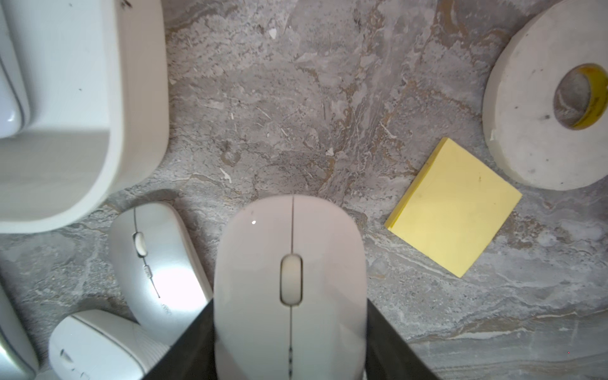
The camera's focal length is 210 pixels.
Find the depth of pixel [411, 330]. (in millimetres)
190
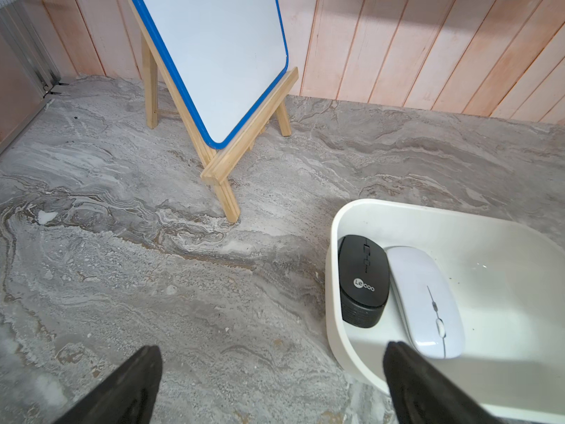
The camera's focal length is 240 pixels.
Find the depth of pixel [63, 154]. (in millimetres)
320
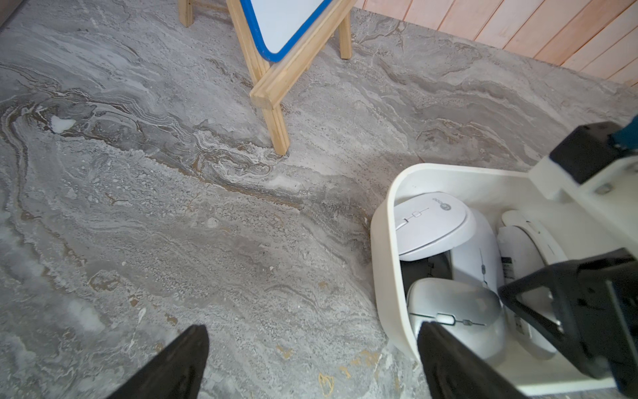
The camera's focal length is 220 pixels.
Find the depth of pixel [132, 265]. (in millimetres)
191
